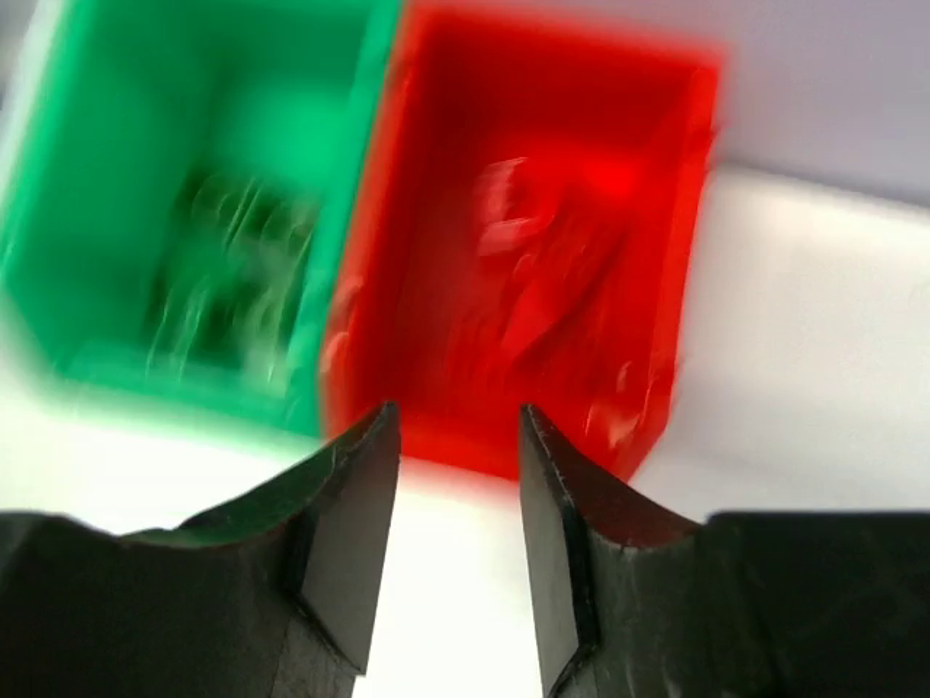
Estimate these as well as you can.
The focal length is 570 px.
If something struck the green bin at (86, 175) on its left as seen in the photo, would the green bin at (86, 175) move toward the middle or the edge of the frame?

the middle

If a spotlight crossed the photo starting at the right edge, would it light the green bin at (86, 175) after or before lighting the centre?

after

